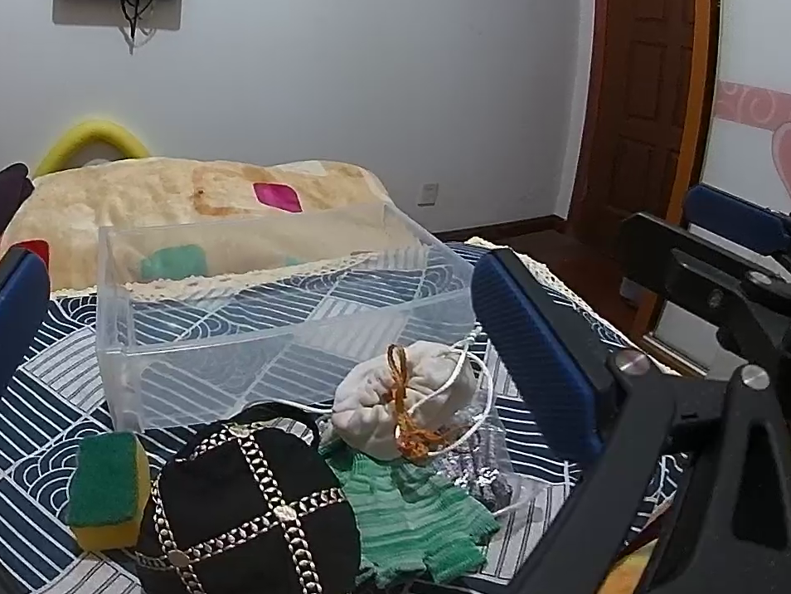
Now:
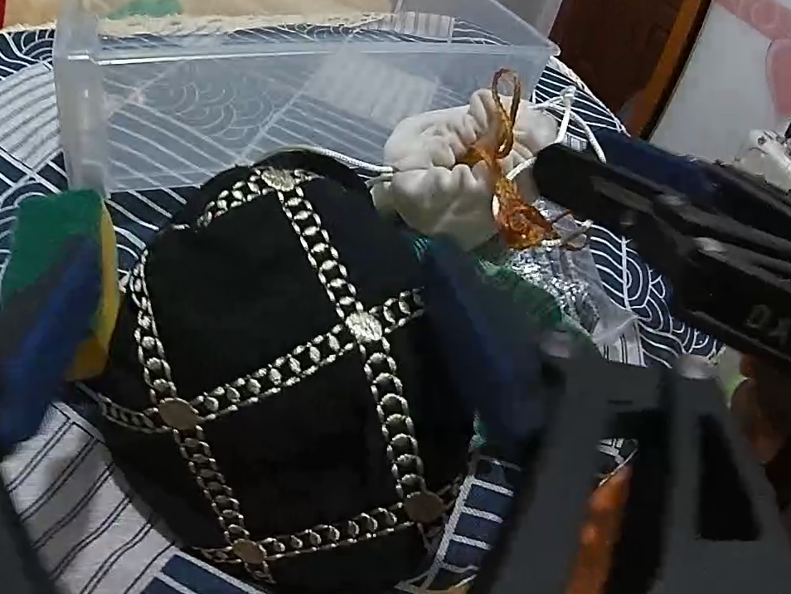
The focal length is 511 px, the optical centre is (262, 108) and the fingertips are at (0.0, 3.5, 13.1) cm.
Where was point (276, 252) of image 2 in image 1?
[235, 473]
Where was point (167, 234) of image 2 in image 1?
[172, 464]
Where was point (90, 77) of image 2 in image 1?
[125, 360]
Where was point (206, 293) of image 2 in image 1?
[193, 495]
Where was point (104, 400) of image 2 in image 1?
[138, 556]
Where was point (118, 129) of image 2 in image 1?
[149, 382]
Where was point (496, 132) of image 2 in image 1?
[399, 382]
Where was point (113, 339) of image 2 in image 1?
[142, 521]
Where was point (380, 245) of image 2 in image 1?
[303, 465]
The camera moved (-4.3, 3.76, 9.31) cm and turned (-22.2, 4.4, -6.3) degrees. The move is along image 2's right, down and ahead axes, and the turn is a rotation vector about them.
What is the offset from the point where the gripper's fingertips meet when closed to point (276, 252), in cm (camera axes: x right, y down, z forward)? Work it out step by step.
In image 1: (235, 473)
Lens distortion: too large to triangulate
Depth by eye ≈ 12.4 cm
Right of the camera = (x − centre x) × depth / focal length = (276 − 262) × 12.4 / 511 = 0.3 cm
Down from the camera = (y − centre y) × depth / focal length = (252 − 108) × 12.4 / 511 = 3.5 cm
From the fingertips = (right, down, depth) − fingertips = (0.3, 3.5, 12.4) − (0.0, 3.5, 13.1) = (0.3, 0.0, -0.7) cm
If I closed now, would that point be between the fingertips? yes
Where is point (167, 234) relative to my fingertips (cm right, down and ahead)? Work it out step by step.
In image 1: (172, 464)
Lens distortion: too large to triangulate
Depth by eye ≈ 12.8 cm
Right of the camera = (x − centre x) × depth / focal length = (167 − 262) × 12.8 / 511 = -2.4 cm
Down from the camera = (y − centre y) × depth / focal length = (234 − 108) × 12.8 / 511 = 3.2 cm
From the fingertips = (right, down, depth) − fingertips = (-2.4, 3.2, 12.8) − (0.0, 3.5, 13.1) = (-2.4, -0.3, -0.3) cm
If I closed now, would that point be between the fingertips? maybe
